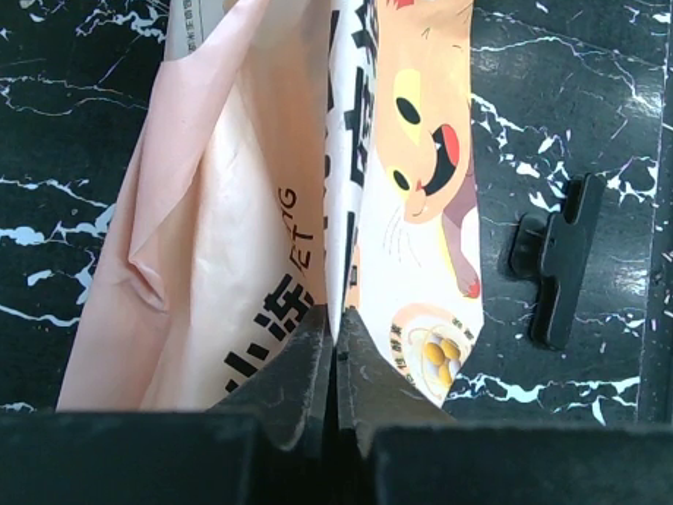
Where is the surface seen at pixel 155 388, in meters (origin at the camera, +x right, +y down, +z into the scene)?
(-0.044, 0.033, 0.139)

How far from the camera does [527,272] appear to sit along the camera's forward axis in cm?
31.5

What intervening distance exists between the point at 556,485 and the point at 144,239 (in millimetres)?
113

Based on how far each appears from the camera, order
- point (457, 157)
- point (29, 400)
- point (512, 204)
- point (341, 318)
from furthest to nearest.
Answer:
point (512, 204), point (29, 400), point (457, 157), point (341, 318)

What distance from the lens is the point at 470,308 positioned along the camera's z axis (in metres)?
0.194

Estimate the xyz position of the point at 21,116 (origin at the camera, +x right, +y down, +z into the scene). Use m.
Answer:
(-0.147, -0.063, 0.264)

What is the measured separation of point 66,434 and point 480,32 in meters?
0.335

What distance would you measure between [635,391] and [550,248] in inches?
4.18

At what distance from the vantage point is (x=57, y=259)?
263 millimetres

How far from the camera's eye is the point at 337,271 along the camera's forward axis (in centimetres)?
11.9

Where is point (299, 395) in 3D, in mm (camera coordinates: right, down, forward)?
(-6, 22, 87)

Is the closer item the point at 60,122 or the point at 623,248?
the point at 60,122

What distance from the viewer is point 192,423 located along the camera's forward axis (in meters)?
0.034

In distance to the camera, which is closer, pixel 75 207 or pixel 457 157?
pixel 457 157

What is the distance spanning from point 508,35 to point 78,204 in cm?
25.1

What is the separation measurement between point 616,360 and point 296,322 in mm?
252

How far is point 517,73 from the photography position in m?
0.327

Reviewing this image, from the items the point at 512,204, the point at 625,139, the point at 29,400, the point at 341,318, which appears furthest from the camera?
the point at 625,139

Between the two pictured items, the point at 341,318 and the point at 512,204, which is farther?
the point at 512,204

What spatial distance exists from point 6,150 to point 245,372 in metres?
0.194

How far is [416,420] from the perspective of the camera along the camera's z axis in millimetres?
79

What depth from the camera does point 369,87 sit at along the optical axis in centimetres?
13.5

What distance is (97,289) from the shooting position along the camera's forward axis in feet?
0.440
